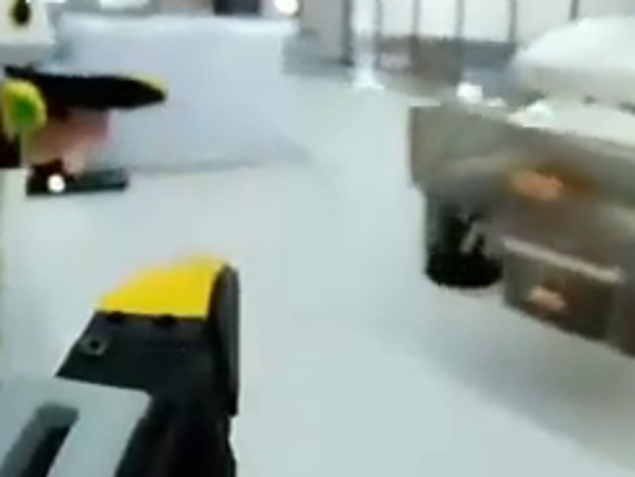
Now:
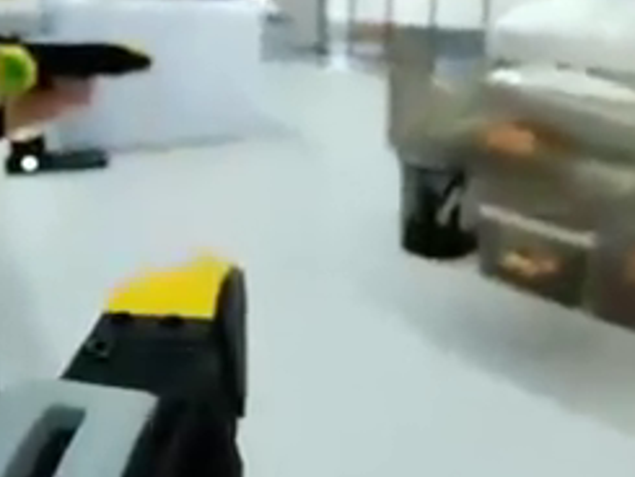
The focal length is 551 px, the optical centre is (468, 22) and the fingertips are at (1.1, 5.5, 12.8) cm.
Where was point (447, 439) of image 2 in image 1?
out of view
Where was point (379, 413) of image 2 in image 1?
[395, 452]
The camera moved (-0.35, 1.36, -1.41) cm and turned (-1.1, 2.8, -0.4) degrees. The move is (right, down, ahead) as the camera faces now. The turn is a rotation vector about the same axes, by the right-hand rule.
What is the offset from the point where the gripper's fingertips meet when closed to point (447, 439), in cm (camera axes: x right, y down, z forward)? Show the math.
Same point in image 1: out of view, so can't triangulate
Depth by eye: about 24.1 cm
Right of the camera: about -1.2 cm
Down from the camera: about 23.2 cm
From the fingertips = (right, down, depth) - fingertips = (-1.2, 23.2, 24.1) - (1.1, 5.5, 12.8) = (-2.3, 17.7, 11.3) cm
Between the fingers? no
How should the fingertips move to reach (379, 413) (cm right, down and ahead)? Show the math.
Same point in image 1: (395, 452)
Lens distortion: too large to triangulate
Depth by eye: about 26.1 cm
Right of the camera: about -5.2 cm
Down from the camera: about 23.0 cm
From the fingertips = (right, down, depth) - fingertips = (-5.2, 23.0, 26.1) - (1.1, 5.5, 12.8) = (-6.3, 17.5, 13.3) cm
Between the fingers? no
